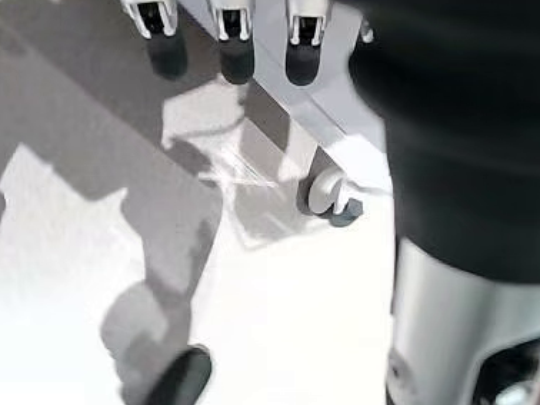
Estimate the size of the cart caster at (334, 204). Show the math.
Real size ≈ 10.1 cm
Opposite edges: (315, 176), (348, 224)
Size in the image = sqrt((348 - 315)^2 + (224 - 176)^2) = 58 px
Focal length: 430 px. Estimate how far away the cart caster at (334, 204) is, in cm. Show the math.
Distance = focal length * real size / size in the image = 430 * 10.1 / 58 = 74.9 cm
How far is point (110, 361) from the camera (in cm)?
65.1
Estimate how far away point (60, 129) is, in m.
0.630
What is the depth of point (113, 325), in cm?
65.6
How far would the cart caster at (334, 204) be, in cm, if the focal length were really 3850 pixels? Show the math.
Distance = focal length * real size / size in the image = 3850 * 10.1 / 58 = 670.4 cm
